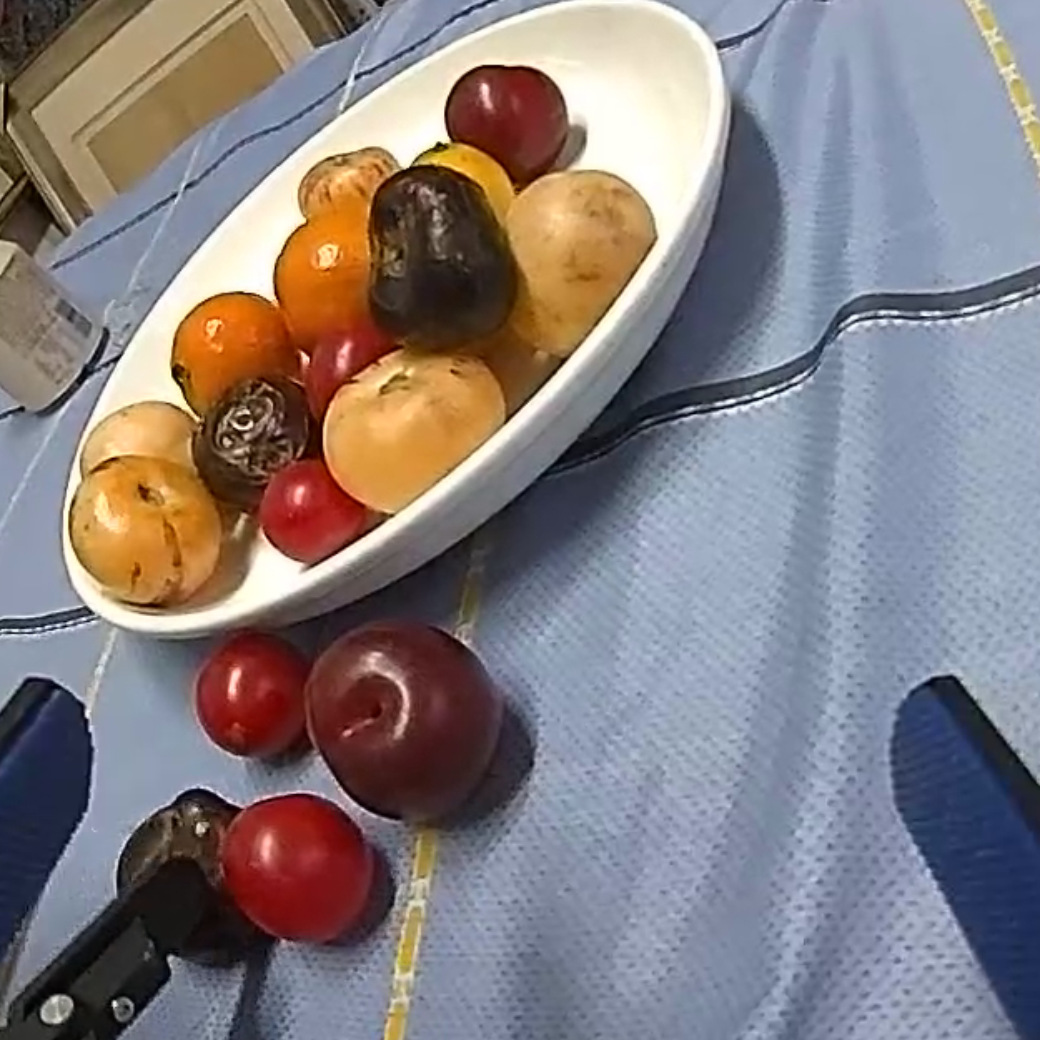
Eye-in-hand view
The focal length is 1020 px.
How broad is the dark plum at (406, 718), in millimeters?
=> It's about 41 mm across.
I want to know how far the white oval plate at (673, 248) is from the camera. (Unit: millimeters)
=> Maybe 219 mm.
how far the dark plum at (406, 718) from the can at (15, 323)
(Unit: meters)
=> The distance is about 0.407 m.
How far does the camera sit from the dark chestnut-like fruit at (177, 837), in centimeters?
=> Its depth is about 21.6 cm.
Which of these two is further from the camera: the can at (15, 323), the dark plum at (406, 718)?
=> Farther: the can
